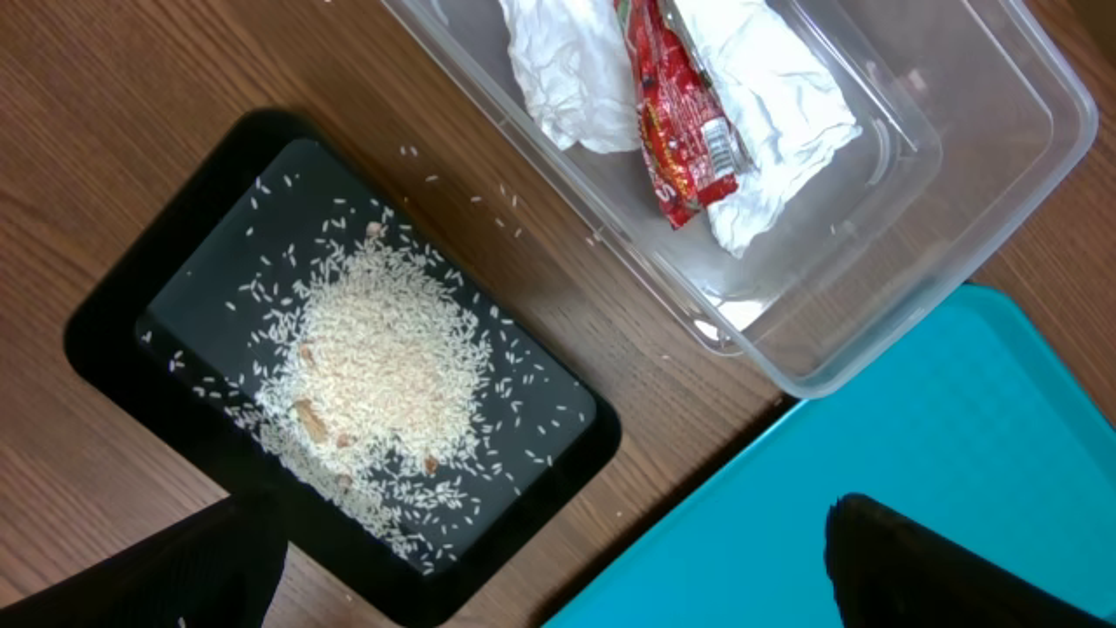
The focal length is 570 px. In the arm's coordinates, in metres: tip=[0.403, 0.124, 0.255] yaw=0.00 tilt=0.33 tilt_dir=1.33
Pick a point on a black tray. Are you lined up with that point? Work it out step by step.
Black tray: pixel (272, 177)
Where the gripper would land: (525, 311)
Offset right in the picture ≈ -0.147 m
Offset up in the picture ≈ 0.081 m
Picture right, in the arm's axes = (cos(yaw), sin(yaw)) = (cos(0.00), sin(0.00)) = (1.000, 0.000)
Picture up, in the arm's axes = (-sin(yaw), cos(yaw)) = (0.000, 1.000)
Move = offset right × picture right + offset up × picture up = -0.147 × (1.000, 0.000) + 0.081 × (0.000, 1.000) = (-0.147, 0.081) m
New position = tip + move = (0.403, 0.124) + (-0.147, 0.081) = (0.256, 0.205) m
Distance to move = √((-0.147)² + 0.081²) = 0.168 m
Lined up (within 0.02 m)? 0.168 ≥ 0.02, so no
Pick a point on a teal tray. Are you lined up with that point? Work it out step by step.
Teal tray: pixel (966, 435)
Where the gripper would land: (525, 311)
Offset right in the picture ≈ 0.301 m
Offset up in the picture ≈ -0.085 m
Picture right, in the arm's axes = (cos(yaw), sin(yaw)) = (cos(0.00), sin(0.00)) = (1.000, 0.000)
Picture up, in the arm's axes = (-sin(yaw), cos(yaw)) = (0.000, 1.000)
Move = offset right × picture right + offset up × picture up = 0.301 × (1.000, 0.000) + (-0.085) × (0.000, 1.000) = (0.301, -0.085) m
New position = tip + move = (0.403, 0.124) + (0.301, -0.085) = (0.704, 0.039) m
Distance to move = √(0.301² + (-0.085)²) = 0.313 m
Lined up (within 0.02 m)? 0.313 ≥ 0.02, so no
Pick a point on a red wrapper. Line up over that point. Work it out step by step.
Red wrapper: pixel (691, 149)
Where the gripper would land: (525, 311)
Offset right in the picture ≈ 0.093 m
Offset up in the picture ≈ 0.096 m
Picture right, in the arm's axes = (cos(yaw), sin(yaw)) = (cos(0.00), sin(0.00)) = (1.000, 0.000)
Picture up, in the arm's axes = (-sin(yaw), cos(yaw)) = (0.000, 1.000)
Move = offset right × picture right + offset up × picture up = 0.093 × (1.000, 0.000) + 0.096 × (0.000, 1.000) = (0.093, 0.096) m
New position = tip + move = (0.403, 0.124) + (0.093, 0.096) = (0.496, 0.220) m
Distance to move = √(0.093² + 0.096²) = 0.134 m
Lined up before the move (within 0.02 m)? 0.134 ≥ 0.02, so no
